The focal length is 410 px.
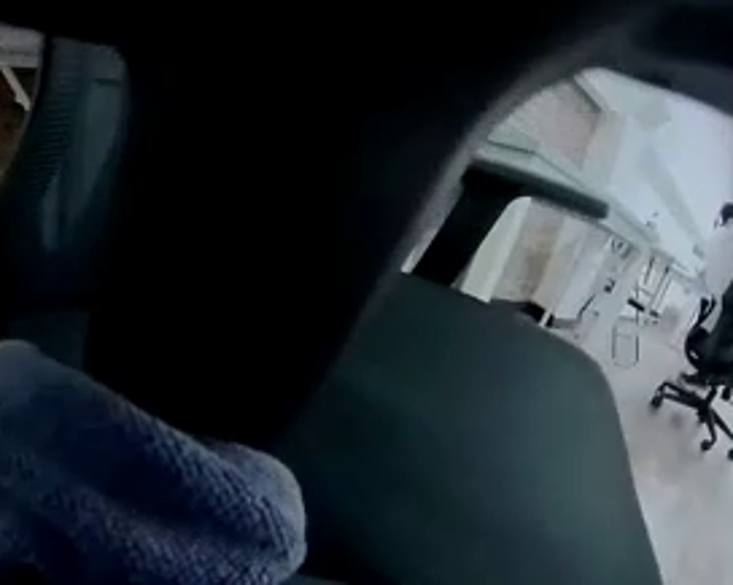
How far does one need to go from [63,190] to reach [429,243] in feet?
1.608

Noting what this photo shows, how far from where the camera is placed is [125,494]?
0.066m

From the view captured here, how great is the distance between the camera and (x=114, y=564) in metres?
0.061

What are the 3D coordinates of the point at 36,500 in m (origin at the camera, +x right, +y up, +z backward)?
(-0.065, -0.042, -0.057)

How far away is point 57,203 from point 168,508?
0.245 m

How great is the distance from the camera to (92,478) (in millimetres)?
64

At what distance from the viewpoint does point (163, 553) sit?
0.065 meters

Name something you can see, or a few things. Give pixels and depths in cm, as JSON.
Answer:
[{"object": "blue cloth", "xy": [90, 483], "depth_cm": 6.3}]

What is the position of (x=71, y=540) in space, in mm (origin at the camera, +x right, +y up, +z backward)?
(-57, -51, -58)

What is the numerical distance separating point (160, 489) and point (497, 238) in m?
0.972

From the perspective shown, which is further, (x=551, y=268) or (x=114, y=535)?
(x=551, y=268)

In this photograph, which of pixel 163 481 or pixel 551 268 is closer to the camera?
pixel 163 481

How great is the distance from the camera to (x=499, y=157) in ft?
3.108

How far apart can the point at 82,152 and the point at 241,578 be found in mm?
270

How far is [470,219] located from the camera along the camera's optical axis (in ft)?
1.939

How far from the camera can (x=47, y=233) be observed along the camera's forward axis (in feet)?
0.720

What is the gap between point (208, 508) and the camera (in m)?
0.073
